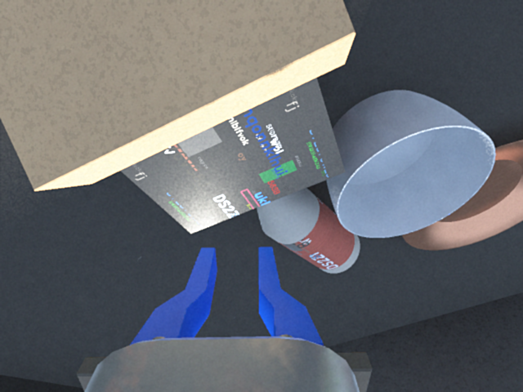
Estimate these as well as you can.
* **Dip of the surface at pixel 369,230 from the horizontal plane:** 89 deg
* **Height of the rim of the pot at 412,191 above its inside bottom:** 67 mm
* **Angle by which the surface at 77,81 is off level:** 43 deg
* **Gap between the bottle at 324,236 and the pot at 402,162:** 15 mm
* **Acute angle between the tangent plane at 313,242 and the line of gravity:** 79 deg
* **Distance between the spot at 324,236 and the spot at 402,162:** 117 mm
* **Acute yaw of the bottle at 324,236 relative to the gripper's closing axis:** 51 deg
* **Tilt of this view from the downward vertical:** 47 deg
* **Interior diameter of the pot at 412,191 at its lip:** 129 mm
